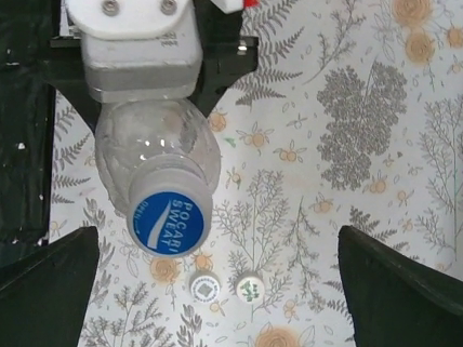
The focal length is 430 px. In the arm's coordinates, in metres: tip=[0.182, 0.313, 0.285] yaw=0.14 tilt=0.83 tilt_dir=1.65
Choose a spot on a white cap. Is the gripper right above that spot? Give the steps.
White cap: pixel (171, 203)
Where the gripper would land: (217, 236)
Gap right in the image ≈ -0.017 m
Gap up in the image ≈ 0.011 m
Image right, in the arm's axes = (cos(yaw), sin(yaw)) = (cos(0.14), sin(0.14)) = (0.990, 0.140)
Image up, in the arm's axes = (-sin(yaw), cos(yaw)) = (-0.140, 0.990)
Move = gap right * image right + gap up * image up = -0.017 * (0.990, 0.140) + 0.011 * (-0.140, 0.990) = (-0.018, 0.009) m
Goal = tip + move = (0.182, 0.313) + (-0.018, 0.009) = (0.164, 0.322) m
Distance to move = sqrt((-0.018)^2 + 0.009^2) = 0.02012 m
Lined up (within 0.02 m)? 0.02012 >= 0.02, so no
